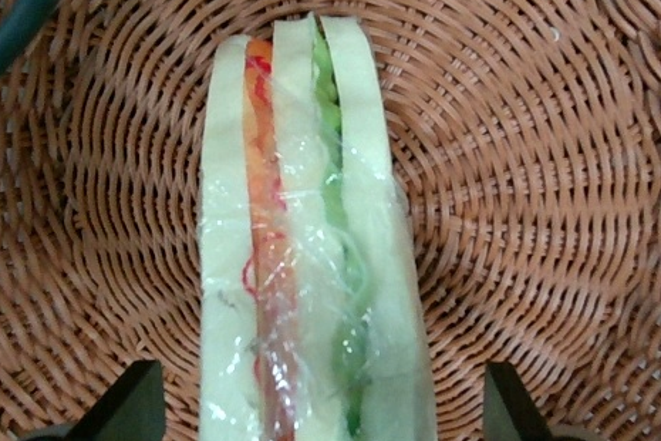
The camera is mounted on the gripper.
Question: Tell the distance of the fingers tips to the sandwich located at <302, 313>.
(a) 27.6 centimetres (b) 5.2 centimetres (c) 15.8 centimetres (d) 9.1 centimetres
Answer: (b)

